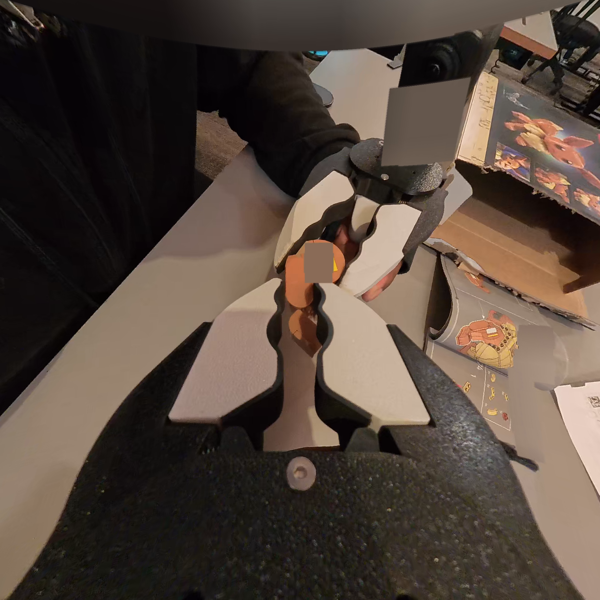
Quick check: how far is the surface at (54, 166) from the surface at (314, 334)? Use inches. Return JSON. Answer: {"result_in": 7.2}
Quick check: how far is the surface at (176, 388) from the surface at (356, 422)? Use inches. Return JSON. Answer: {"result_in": 2.0}
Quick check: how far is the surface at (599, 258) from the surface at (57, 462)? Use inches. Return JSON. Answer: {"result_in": 24.8}
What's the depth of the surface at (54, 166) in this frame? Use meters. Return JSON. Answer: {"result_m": 0.149}
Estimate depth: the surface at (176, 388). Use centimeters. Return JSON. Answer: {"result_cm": 7.0}
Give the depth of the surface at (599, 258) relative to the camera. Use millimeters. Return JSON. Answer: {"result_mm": 346}
